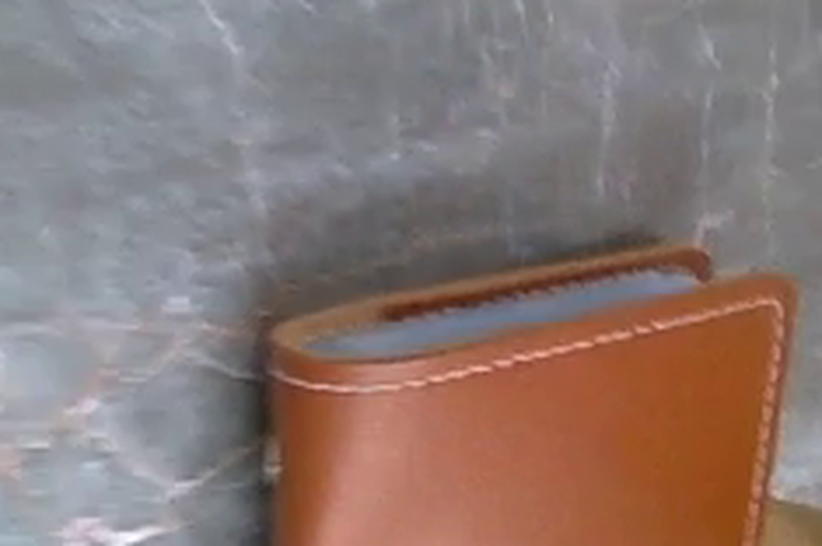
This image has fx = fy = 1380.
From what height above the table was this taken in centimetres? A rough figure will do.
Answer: Approximately 13 cm
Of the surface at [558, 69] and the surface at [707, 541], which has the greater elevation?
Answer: The surface at [707, 541]
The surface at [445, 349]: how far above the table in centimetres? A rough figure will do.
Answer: Approximately 2 cm
